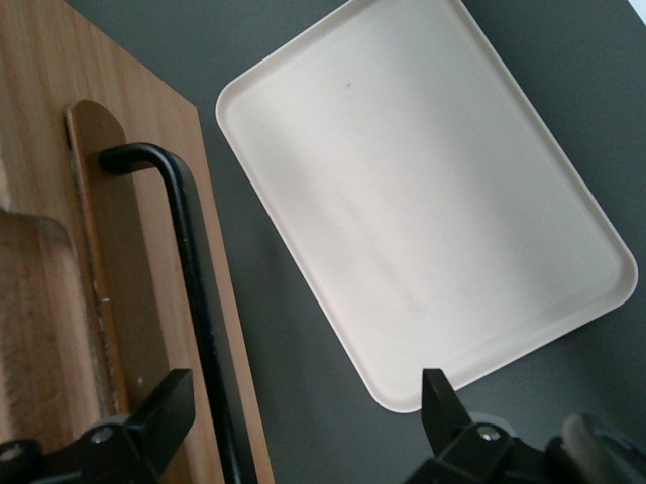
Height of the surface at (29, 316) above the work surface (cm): 29
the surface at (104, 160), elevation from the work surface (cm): 25
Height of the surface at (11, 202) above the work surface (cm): 29
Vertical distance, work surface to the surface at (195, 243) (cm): 25
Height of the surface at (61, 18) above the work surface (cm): 25
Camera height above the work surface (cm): 40
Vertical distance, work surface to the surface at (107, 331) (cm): 27
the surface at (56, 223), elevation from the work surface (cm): 28
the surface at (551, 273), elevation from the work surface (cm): 0
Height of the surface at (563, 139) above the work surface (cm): 0
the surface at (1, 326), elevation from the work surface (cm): 30
